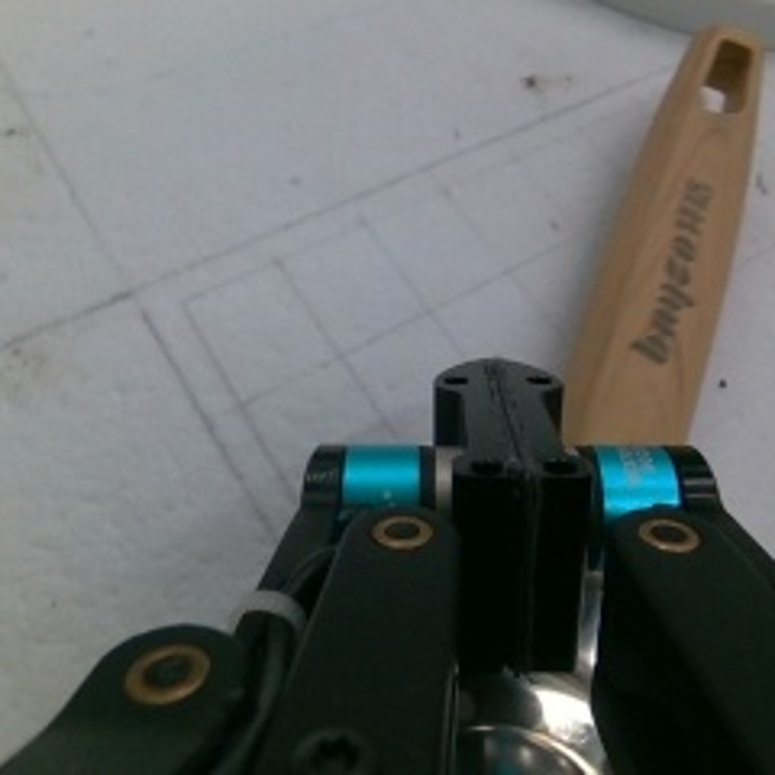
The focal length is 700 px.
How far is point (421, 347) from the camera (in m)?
0.135
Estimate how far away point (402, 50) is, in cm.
17.2
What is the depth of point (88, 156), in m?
0.146
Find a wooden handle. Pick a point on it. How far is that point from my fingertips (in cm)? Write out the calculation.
Where the fingertips would meet: at (483, 433), depth ≈ 11.4 cm
Wooden handle: at (634, 372), depth ≈ 11.6 cm
Forward = object depth - fingertip depth = 11.6 - 11.4 = 0.2 cm
Right of the fingertips ≈ 2.5 cm
Down from the fingertips ≈ -1.0 cm
Straight-line distance = √(forward² + right² + down²) = √(0.2² + 2.5² + (-1.0)²) = 2.7 cm
